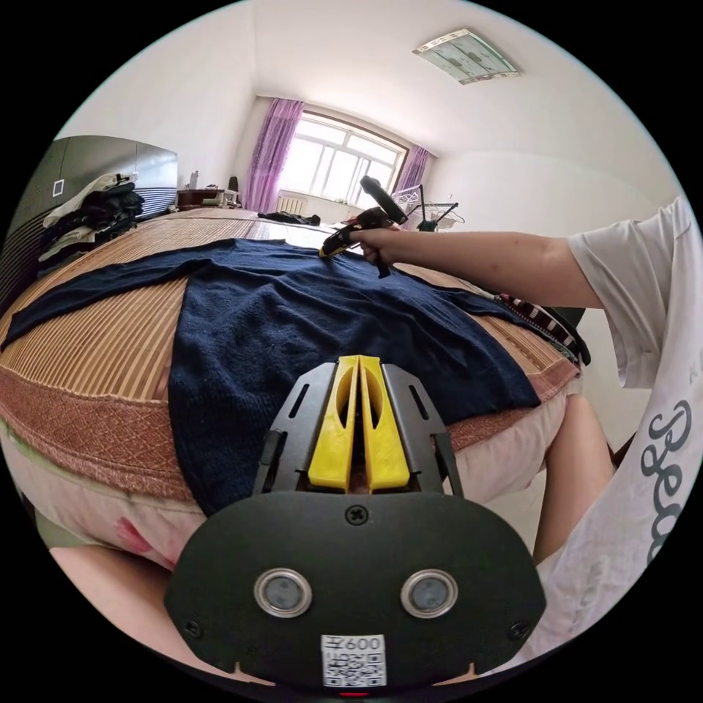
The distance between the camera and point (467,323) comes out to 477 mm.
The real-world distance between point (307,336) and point (217,416) is approximately 147 mm.
Measured from the camera, point (450,364) is 306 mm away.
Between point (217,416) and point (307,336), the one closer to the camera is point (217,416).
In this photo, of point (464,192) and point (460,428), the more distant one is point (464,192).
From the viewpoint of this photo, point (235,340) is 208 mm away.
